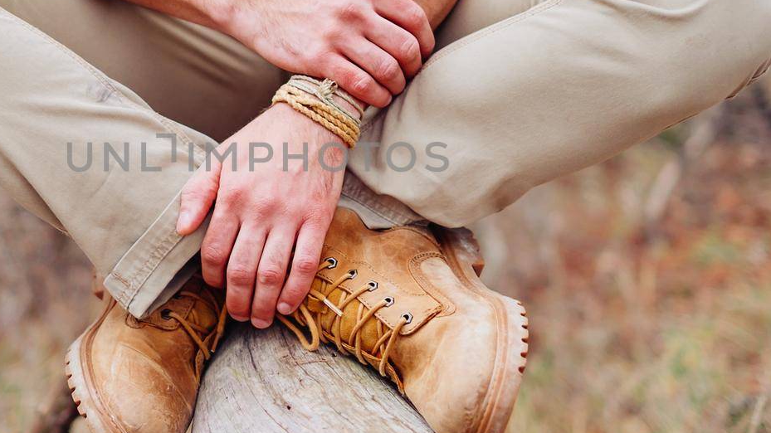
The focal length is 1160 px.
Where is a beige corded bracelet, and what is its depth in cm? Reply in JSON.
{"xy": [324, 105], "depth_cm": 90.3}
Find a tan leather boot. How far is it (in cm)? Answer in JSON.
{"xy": [420, 324], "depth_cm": 84.4}
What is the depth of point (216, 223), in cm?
85.7
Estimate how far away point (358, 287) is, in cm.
87.5
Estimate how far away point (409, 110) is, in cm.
92.0
